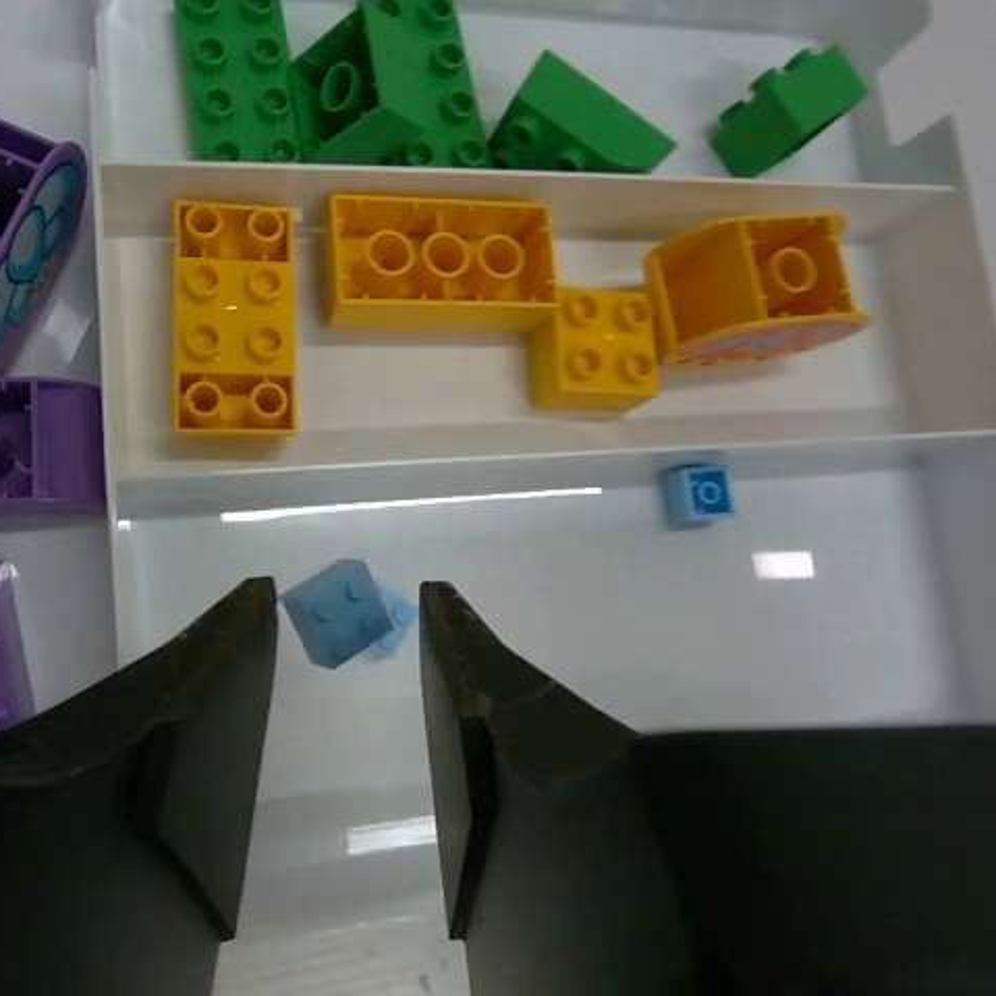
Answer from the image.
Q1. If y counts upward from the bottom of the image, does min(y of the green brick at (793,102), y of the yellow brick at (590,357)) equal the y of the green brick at (793,102)?
A1. no

Q2. When packing items in order from the camera's right side to its left side, would the gripper be packed before the yellow brick at (590,357)?
A2. no

Q3. Packing a shelf left to right in the order shown in the photo, does the green brick at (793,102) go in before or after the yellow brick at (590,357)?
A3. after

